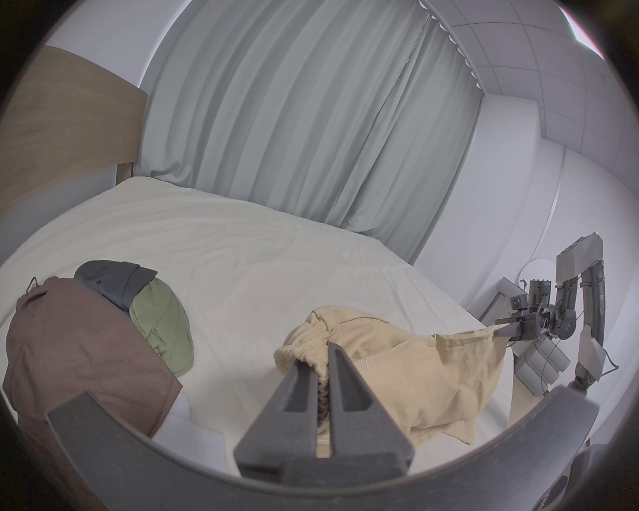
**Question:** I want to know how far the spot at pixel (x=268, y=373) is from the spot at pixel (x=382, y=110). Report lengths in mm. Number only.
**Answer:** 1569

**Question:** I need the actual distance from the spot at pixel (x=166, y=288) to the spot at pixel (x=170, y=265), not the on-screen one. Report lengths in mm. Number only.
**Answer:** 109

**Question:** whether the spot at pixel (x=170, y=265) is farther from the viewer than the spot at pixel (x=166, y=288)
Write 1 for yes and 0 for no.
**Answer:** 1

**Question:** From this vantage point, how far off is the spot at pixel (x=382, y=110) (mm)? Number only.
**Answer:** 997

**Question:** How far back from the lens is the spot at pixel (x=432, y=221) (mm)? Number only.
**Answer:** 1842

